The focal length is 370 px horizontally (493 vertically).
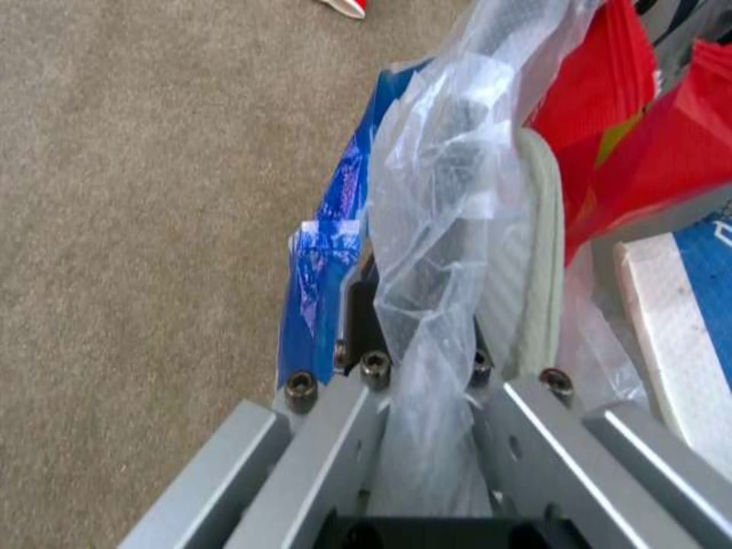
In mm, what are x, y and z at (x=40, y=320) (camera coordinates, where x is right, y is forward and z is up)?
(-297, 340, -31)

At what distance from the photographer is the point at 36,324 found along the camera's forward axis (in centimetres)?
33.9

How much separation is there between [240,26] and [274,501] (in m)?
0.530

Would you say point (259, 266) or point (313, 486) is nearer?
point (313, 486)

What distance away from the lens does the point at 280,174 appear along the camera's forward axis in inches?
16.94

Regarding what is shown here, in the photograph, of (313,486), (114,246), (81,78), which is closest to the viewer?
(313,486)

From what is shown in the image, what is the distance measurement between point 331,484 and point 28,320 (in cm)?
40.4

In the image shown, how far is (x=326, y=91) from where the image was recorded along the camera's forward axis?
1.572 feet

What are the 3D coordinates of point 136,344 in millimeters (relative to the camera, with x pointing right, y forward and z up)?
(-214, 348, -48)

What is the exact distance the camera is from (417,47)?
53.3cm

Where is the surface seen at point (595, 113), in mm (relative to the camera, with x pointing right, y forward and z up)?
(63, 100, 33)

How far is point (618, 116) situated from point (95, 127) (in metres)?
0.489

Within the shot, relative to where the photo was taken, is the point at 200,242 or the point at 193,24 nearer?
the point at 200,242

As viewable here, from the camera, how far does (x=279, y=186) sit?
0.426 m

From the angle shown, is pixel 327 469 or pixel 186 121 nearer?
pixel 327 469

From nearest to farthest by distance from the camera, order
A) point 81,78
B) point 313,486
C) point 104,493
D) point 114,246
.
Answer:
point 313,486
point 104,493
point 114,246
point 81,78

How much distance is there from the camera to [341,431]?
0.245 ft

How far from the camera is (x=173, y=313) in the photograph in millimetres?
363

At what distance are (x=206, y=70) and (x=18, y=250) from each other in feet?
0.796

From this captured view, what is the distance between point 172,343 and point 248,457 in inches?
12.88

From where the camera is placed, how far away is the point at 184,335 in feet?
1.177

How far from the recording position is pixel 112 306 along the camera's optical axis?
35.5cm

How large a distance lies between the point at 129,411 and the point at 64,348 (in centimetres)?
7.6
